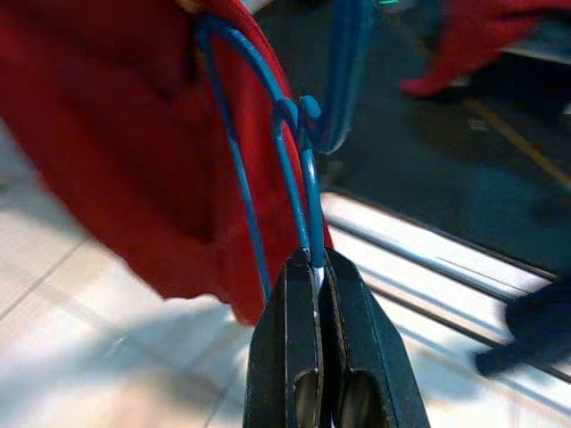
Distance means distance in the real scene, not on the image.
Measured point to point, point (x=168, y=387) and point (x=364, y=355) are 82 centimeters apart.
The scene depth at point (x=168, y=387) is 76 centimeters.
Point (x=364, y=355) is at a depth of 7 centimeters.
